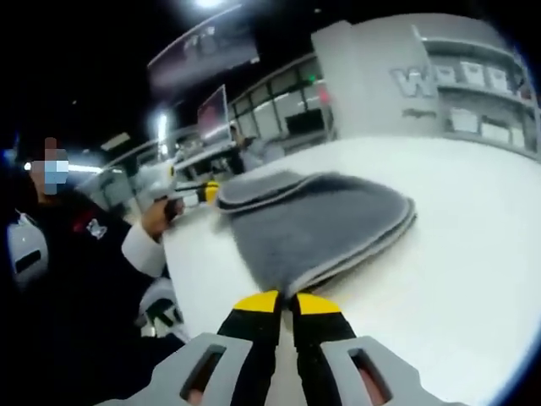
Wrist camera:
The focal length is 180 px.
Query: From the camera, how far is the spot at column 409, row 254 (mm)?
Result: ~138mm.
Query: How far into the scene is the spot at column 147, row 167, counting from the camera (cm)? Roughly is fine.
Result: ~28cm.
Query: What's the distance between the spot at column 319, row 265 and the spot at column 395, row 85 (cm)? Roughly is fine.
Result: ~286cm.
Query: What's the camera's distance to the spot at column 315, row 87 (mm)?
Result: ~2961mm.
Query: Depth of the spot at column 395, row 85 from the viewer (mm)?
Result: ~1678mm.
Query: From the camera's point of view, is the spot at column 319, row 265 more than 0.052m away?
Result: Yes.
